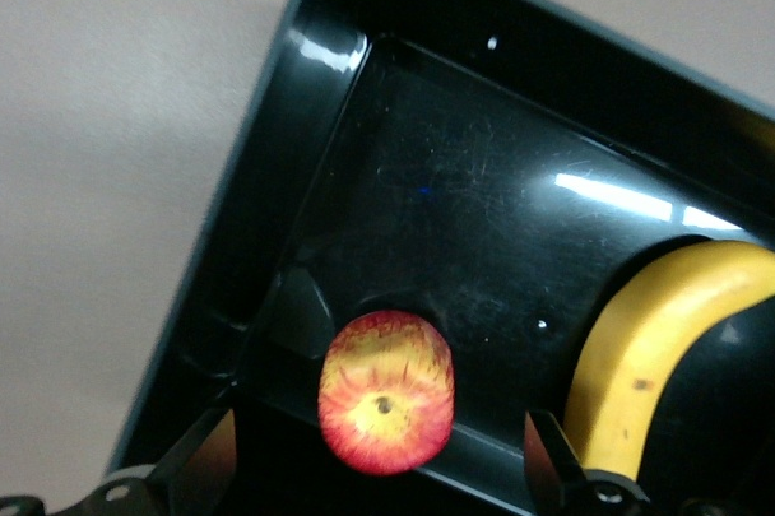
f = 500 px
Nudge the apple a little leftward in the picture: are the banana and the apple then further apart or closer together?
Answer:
further apart
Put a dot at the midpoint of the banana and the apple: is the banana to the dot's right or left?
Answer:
right
